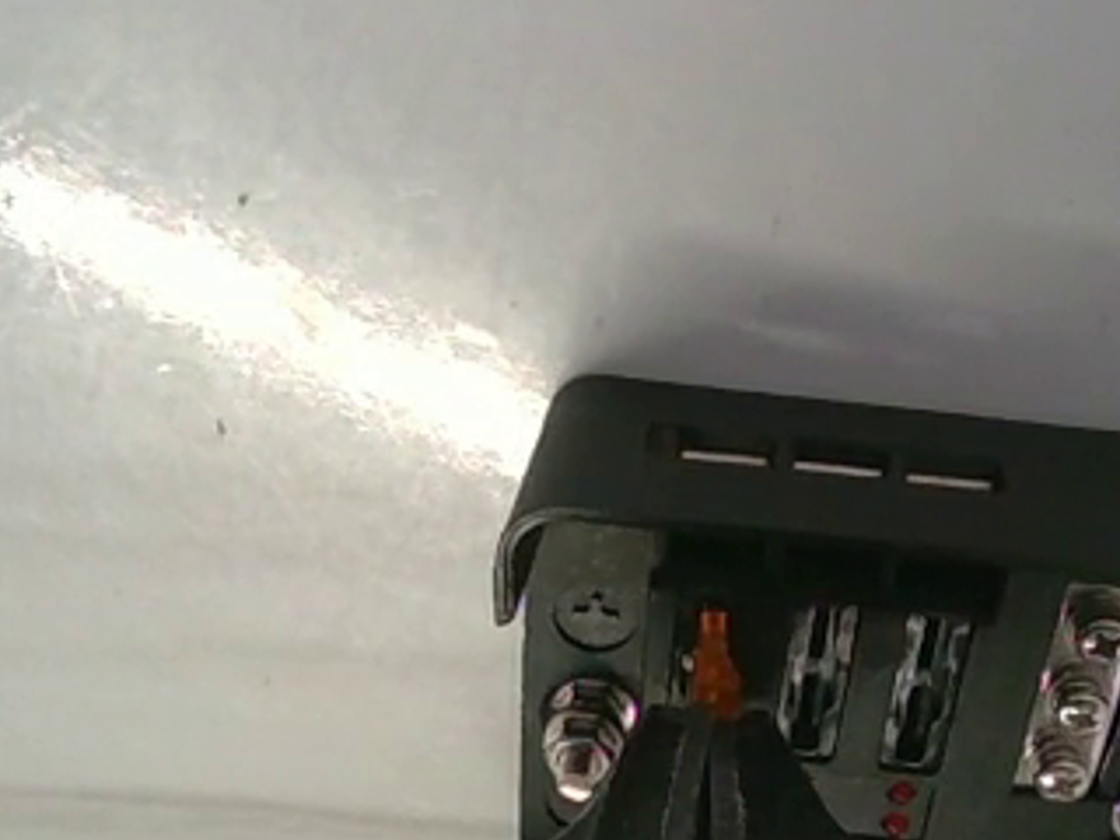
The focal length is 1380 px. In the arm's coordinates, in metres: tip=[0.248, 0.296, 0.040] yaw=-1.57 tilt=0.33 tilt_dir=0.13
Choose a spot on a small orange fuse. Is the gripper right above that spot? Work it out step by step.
Small orange fuse: at (715, 659)
Going straight down, the gripper lands at: (687, 694)
Error right in the image ≈ 0.004 m
Error up in the image ≈ 0.007 m
Image right, in the arm's axes = (cos(yaw), sin(yaw)) = (cos(-1.57), sin(-1.57)) = (0.001, -1.000)
Image up, in the arm's axes = (-sin(yaw), cos(yaw)) = (1.000, 0.001)
Move = error right × image right + error up × image up = 0.004 × (0.001, -1.000) + 0.007 × (1.000, 0.001) = (0.007, -0.004) m
Goal = tip + move = (0.248, 0.296) + (0.007, -0.004) = (0.255, 0.292) m
Length of the move = √(0.007² + (-0.004)²) = 0.008 m
Lined up (within 0.02 m)? 0.008 < 0.02, so yes
